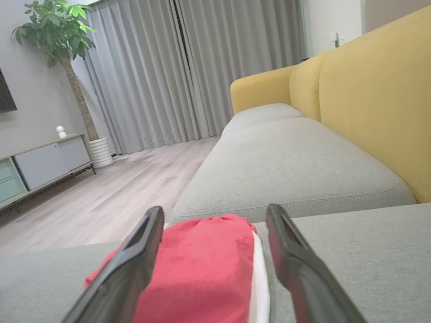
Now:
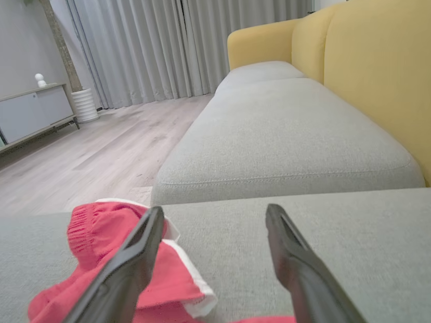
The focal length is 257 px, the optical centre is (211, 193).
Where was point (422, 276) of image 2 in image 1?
[399, 270]
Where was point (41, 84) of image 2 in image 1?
[62, 135]
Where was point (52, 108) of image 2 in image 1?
[71, 156]
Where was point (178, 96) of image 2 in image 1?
[186, 140]
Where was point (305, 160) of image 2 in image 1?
[305, 188]
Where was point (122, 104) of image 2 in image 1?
[135, 149]
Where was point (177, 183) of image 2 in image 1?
[192, 214]
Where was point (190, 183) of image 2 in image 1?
[203, 213]
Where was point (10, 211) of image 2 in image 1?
[32, 252]
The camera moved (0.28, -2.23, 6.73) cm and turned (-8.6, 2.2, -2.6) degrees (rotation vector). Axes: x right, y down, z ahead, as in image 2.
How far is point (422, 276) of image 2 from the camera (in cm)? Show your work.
In image 1: (399, 270)
Lens distortion: too large to triangulate
Estimated depth: about 21.2 cm
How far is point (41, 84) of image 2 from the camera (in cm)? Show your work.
In image 1: (62, 135)
Lens distortion: small
With the camera's turn undone = (62, 135) rotated by (8.6, -2.2, 2.6) degrees = (45, 83)
Shift in x = 45 - 41 = 4 px, too small to triangulate
Estimated depth: about 258.6 cm
